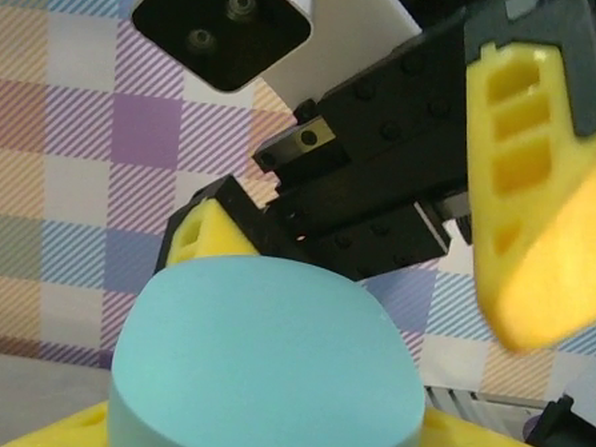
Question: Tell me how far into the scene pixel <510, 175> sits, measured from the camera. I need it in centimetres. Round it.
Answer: Around 10 cm.

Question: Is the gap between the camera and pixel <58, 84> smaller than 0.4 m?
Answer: no

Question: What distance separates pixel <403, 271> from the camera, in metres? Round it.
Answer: It's 0.69 m away.

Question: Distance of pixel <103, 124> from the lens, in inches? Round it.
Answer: The depth is 26 in.

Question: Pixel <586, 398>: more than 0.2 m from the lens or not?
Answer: yes

